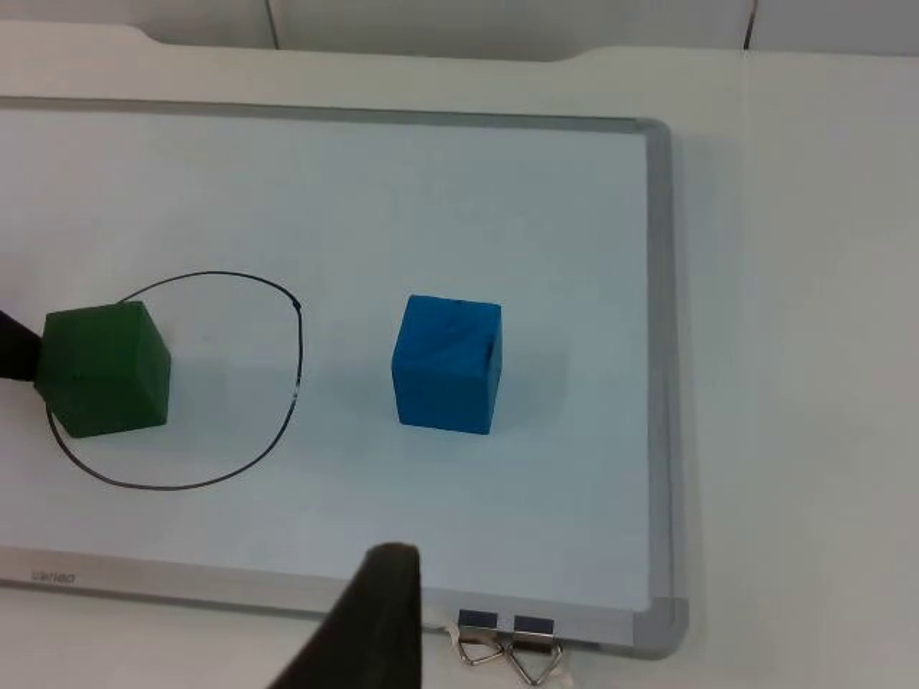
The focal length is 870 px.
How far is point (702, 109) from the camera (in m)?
0.649
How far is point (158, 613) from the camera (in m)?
0.414
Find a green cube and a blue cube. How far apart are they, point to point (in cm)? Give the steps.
Green cube: pixel (105, 368), depth ≈ 43.9 cm
Blue cube: pixel (448, 363), depth ≈ 42.7 cm
Difference in the image plane ≈ 17.1 cm
Depth difference = 43.9 - 42.7 = 1.2 cm
Straight-line distance = sqrt(difference in the image plane^2 + depth difference^2) = sqrt(17.1^2 + 1.2^2) = 17.1 cm
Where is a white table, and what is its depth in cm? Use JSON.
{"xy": [804, 361], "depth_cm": 49.4}
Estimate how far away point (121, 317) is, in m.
0.459
